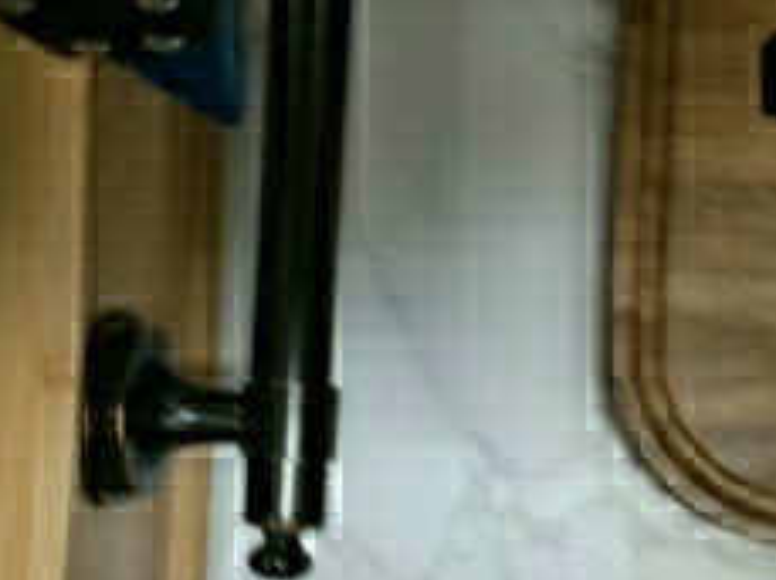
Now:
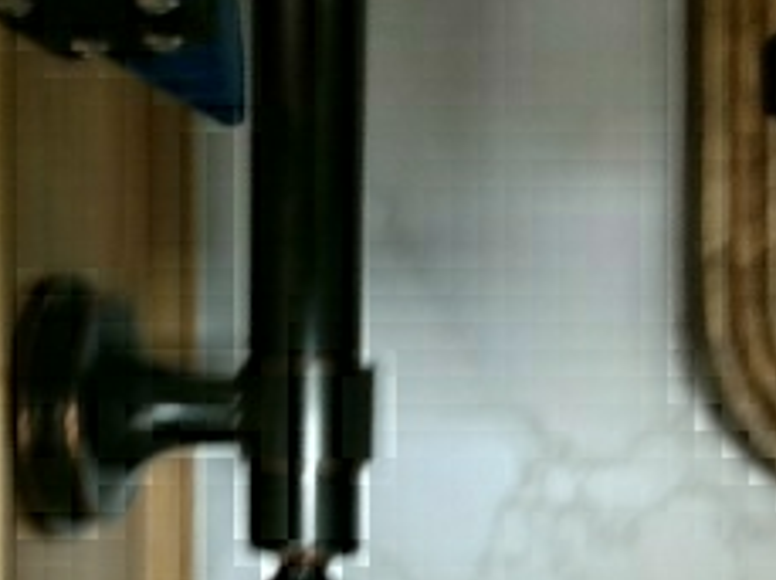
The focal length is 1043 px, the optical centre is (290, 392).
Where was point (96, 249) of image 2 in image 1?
[142, 296]
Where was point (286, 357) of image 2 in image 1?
[275, 377]
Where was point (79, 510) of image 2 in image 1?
[122, 483]
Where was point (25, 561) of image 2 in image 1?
[81, 529]
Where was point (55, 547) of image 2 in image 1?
[103, 519]
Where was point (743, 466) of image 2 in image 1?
[648, 488]
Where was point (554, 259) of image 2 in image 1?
[503, 316]
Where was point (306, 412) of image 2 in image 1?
[288, 417]
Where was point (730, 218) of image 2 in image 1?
[635, 284]
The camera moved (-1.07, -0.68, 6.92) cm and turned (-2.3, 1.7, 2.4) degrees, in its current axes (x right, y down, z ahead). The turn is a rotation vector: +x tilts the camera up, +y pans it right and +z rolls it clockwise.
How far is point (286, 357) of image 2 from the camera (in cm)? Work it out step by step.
Same point in image 1: (275, 377)
Lens distortion: small
Corrected for the turn = (275, 377) rotated by (2.3, -1.7, -2.4) degrees = (242, 336)
Disparity in x = 242 - 286 = -44 px
Pixels from centre = 242 - 290 = -48 px
Depth = (focal length · move right - pixels from centre · move ahead) / disparity = (1043 · (-1.07) - (-48) · 6.92) / (-44) = (-1116.01 - (-332.16)) / (-44) = -783.85 / (-44) = 17.8 cm
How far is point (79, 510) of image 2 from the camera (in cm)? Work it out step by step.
Same point in image 1: (122, 483)
Lens distortion: small
Corrected for the turn = (122, 483) rotated by (2.3, -1.7, -2.4) degrees = (94, 449)
Disparity in y = 449 - 510 = -61 px
Pixels from centre = 449 - 392 = 57 px
Depth = (focal length · move down - pixels from centre · move ahead) / disparity = (1043 · (-0.68) - 57 · 6.92) / (-61) = (-709.24 - 394.44) / (-61) = -1103.68 / (-61) = 18.1 cm
